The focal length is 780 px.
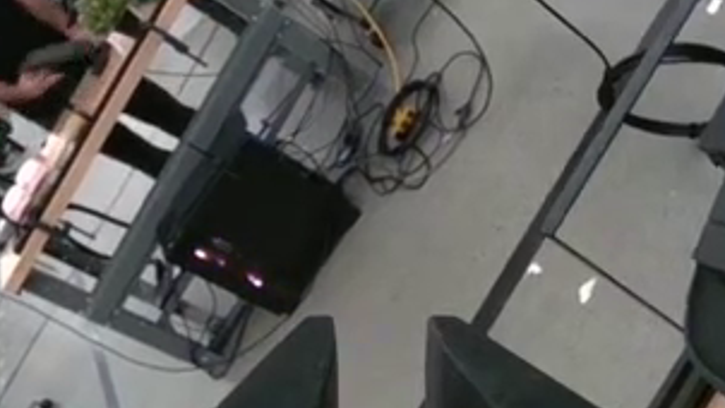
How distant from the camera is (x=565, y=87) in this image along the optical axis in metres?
2.151

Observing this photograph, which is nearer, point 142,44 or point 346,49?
point 142,44

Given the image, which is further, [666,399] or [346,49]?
[346,49]

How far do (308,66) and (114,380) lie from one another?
1821 millimetres

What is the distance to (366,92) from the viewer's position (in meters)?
2.998

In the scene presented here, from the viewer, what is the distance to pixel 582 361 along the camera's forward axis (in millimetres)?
1666

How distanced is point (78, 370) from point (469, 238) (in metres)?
2.790

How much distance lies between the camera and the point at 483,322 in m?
1.952

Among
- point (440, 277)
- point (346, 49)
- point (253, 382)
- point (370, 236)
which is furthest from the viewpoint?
point (346, 49)

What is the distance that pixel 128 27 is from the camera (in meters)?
2.579

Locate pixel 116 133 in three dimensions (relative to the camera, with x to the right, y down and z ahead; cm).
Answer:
(-86.5, -24.8, 267.0)

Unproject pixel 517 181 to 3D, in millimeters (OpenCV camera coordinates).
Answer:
(408, -61, 2115)

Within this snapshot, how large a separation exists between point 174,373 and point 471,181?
1.615 metres

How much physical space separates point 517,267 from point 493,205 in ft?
0.788

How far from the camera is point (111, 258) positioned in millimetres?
2657

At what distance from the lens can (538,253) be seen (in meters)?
1.907

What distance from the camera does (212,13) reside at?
275.5 cm

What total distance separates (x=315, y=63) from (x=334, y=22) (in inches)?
7.53

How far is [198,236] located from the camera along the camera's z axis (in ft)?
8.223

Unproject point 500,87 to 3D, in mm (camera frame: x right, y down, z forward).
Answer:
(409, -350, 2377)

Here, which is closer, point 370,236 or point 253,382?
point 253,382

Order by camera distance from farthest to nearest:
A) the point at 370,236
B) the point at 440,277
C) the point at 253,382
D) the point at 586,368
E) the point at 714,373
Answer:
1. the point at 370,236
2. the point at 440,277
3. the point at 586,368
4. the point at 714,373
5. the point at 253,382

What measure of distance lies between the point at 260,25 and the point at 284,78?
0.483 metres
